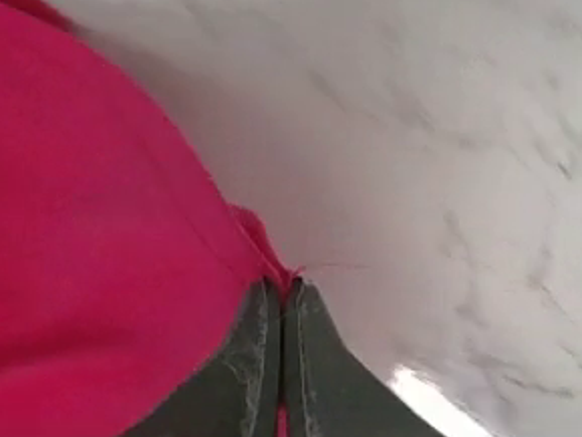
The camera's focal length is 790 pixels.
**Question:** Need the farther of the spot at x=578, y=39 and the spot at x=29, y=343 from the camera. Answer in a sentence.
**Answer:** The spot at x=29, y=343 is more distant.

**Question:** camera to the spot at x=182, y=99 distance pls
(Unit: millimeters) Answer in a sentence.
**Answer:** The spot at x=182, y=99 sits about 310 millimetres away.

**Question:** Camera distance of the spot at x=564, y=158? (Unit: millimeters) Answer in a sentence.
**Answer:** I'd estimate 269 millimetres.

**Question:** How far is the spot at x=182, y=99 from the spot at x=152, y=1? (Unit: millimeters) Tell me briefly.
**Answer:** Somewhere around 40 millimetres.

